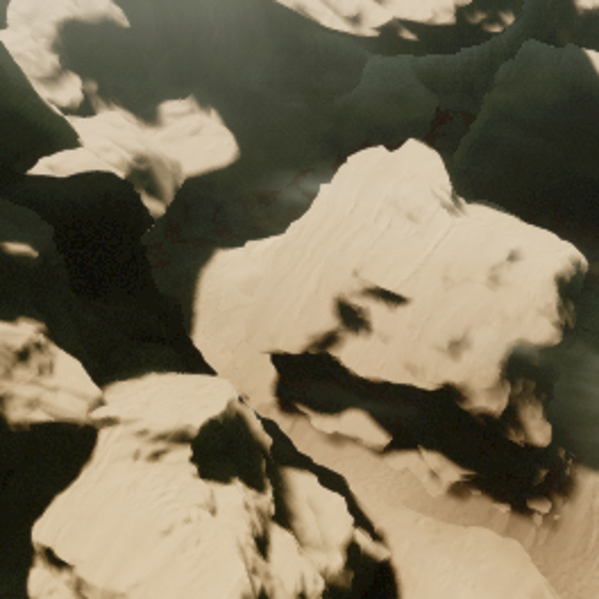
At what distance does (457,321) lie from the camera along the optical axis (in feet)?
111

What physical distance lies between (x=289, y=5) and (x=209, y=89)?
29.0 feet

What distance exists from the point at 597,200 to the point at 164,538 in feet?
142

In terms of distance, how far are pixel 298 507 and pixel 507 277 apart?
1962 centimetres

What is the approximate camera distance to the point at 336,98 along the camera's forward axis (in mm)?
61687

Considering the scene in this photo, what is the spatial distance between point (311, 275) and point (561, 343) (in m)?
12.7

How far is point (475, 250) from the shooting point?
36804 mm

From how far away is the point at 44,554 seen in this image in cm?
1795

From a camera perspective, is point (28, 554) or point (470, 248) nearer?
point (28, 554)

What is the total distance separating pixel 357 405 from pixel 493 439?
663 cm

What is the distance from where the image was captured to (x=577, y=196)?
5149cm

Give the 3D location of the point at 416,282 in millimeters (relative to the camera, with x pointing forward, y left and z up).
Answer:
(35543, -5651, 495)

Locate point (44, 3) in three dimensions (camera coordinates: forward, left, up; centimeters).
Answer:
(5079, 1596, 1780)

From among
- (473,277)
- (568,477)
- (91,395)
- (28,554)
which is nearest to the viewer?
(28,554)

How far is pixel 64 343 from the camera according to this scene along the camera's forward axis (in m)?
21.3

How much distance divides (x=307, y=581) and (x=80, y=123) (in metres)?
35.1

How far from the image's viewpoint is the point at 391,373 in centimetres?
3332

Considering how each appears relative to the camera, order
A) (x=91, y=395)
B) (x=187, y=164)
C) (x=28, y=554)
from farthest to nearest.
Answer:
(x=187, y=164), (x=91, y=395), (x=28, y=554)

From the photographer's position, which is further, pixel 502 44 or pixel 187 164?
pixel 502 44

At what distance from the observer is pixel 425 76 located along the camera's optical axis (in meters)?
71.4

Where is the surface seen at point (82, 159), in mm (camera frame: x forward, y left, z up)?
(42537, 11837, 7115)

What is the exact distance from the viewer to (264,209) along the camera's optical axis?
53687mm
